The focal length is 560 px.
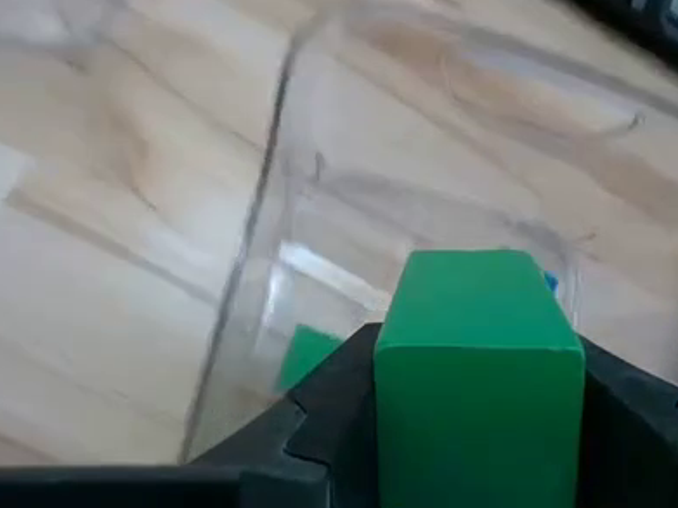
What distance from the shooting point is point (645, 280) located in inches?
11.09

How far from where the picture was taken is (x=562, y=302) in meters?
0.271

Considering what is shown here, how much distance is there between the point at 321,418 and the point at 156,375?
0.602 feet

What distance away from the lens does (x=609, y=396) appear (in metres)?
0.070

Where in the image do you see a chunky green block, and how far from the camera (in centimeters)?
[477,378], 7.9 centimeters

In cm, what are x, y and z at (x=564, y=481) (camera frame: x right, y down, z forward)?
(3.3, 3.3, 7.9)

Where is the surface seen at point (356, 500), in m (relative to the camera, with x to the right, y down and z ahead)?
(0.003, 0.033, 0.076)

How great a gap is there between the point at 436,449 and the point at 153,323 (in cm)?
18.2

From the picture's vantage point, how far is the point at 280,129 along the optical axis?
10.57 inches

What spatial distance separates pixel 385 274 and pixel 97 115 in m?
0.143

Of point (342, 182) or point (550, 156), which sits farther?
point (550, 156)

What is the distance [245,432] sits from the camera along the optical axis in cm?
6.8

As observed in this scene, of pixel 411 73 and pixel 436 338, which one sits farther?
pixel 411 73

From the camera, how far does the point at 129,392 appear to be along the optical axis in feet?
0.768

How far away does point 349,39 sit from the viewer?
0.935ft

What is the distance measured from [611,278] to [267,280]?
17.5cm

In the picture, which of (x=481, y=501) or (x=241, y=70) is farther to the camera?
(x=241, y=70)

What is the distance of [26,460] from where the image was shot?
22.4 cm
